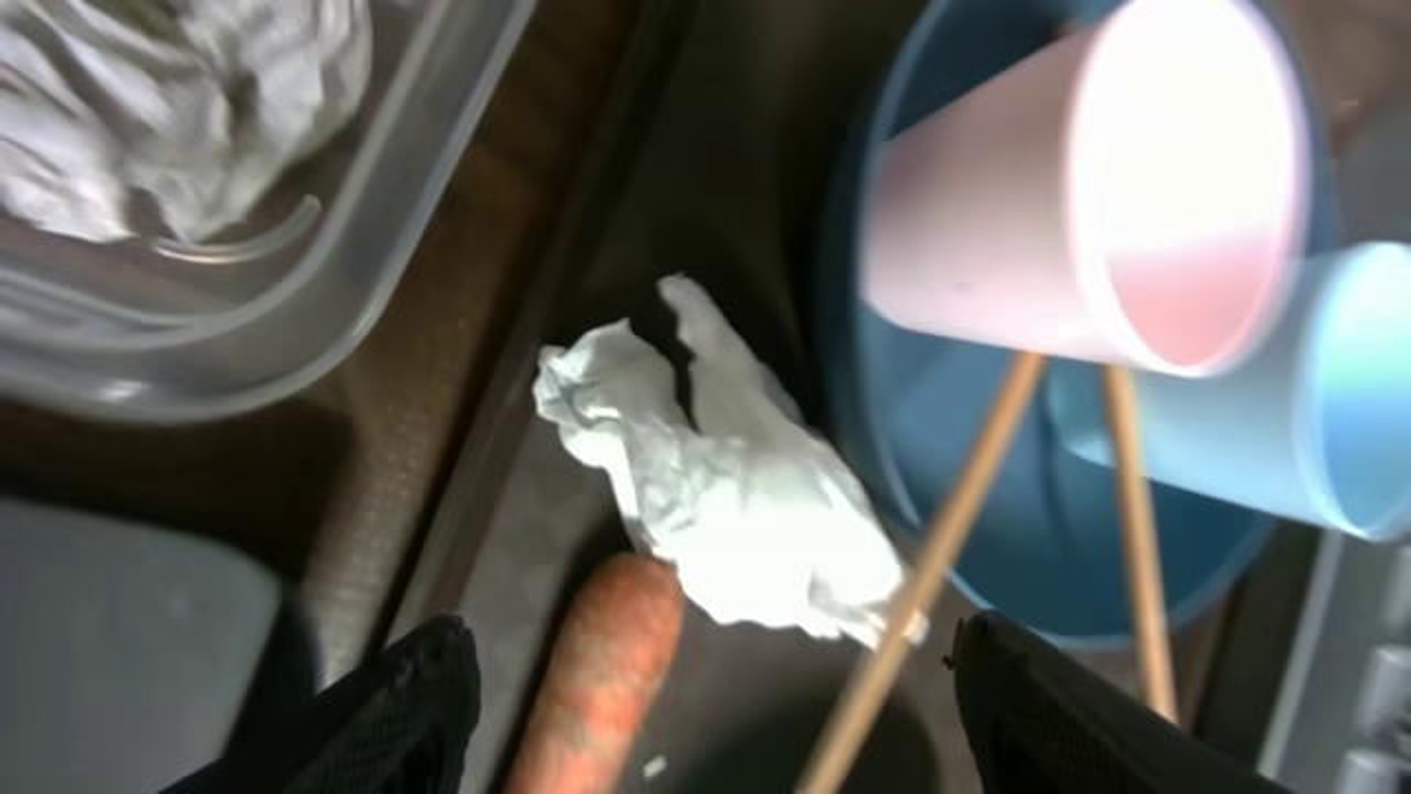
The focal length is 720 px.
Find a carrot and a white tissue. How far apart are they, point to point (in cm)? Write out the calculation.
Carrot: at (614, 649), depth ≈ 16.1 cm
White tissue: at (741, 499), depth ≈ 16.6 cm
Offset in the image plane ≈ 4.4 cm
Depth offset = 16.6 - 16.1 = 0.5 cm
Straight-line distance = √(offset in the image plane² + depth offset²) = √(4.4² + 0.5²) = 4.4 cm
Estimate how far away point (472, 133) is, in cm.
16.5
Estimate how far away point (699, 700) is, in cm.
20.2
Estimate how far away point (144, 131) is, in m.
0.113
